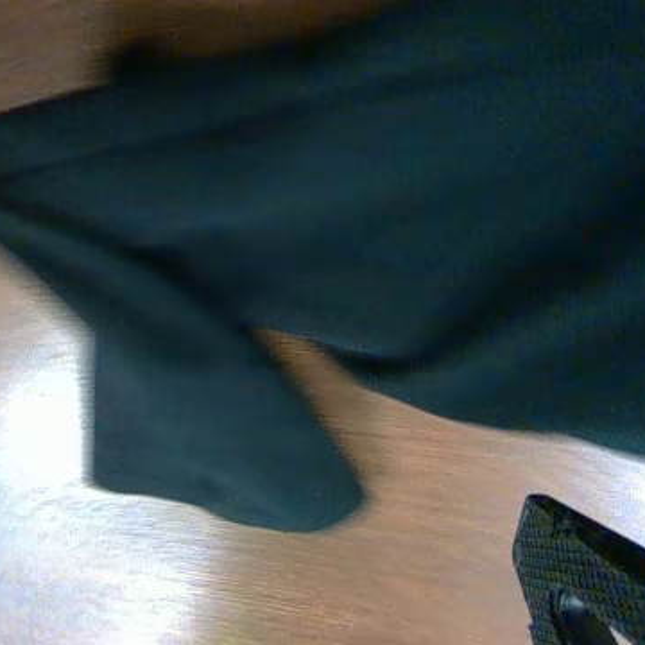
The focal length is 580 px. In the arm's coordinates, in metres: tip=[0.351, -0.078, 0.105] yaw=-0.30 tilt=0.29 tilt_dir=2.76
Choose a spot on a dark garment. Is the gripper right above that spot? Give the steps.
Dark garment: at (479, 189)
Where the gripper would land: (335, 289)
Error right in the image: about 0.039 m
Error up in the image: about 0.036 m
Image right, in the arm's axes = (cos(yaw), sin(yaw)) = (cos(-0.30), sin(-0.30)) = (0.955, -0.296)
Image up, in the arm's axes = (-sin(yaw), cos(yaw)) = (0.296, 0.955)
Move = error right * image right + error up * image up = 0.039 * (0.955, -0.296) + 0.036 * (0.296, 0.955) = (0.048, 0.023) m
Goal = tip + move = (0.351, -0.078) + (0.048, 0.023) = (0.399, -0.055) m
Length of the move = sqrt(0.048^2 + 0.023^2) = 0.053 m
Lined up (within 0.02 m)? 0.053 >= 0.02, so no
